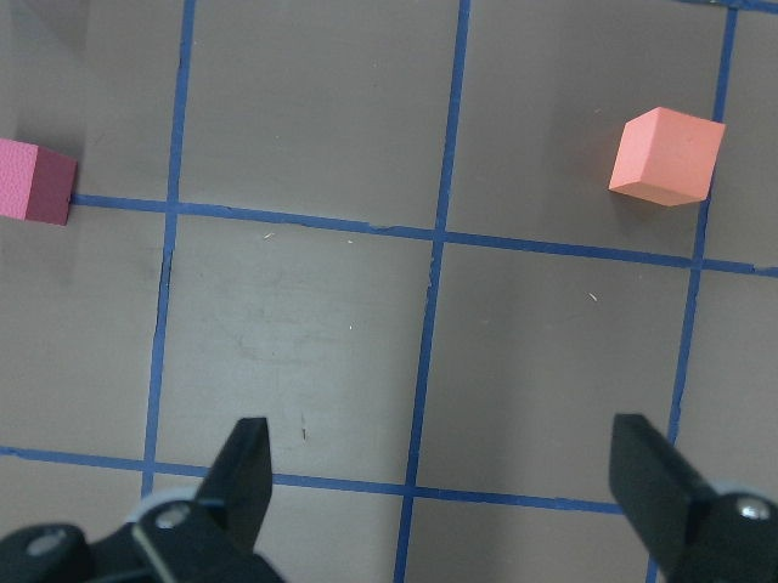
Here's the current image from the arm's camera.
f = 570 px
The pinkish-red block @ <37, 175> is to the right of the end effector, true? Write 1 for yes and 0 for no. 0
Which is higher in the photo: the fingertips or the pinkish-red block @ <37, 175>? the pinkish-red block @ <37, 175>
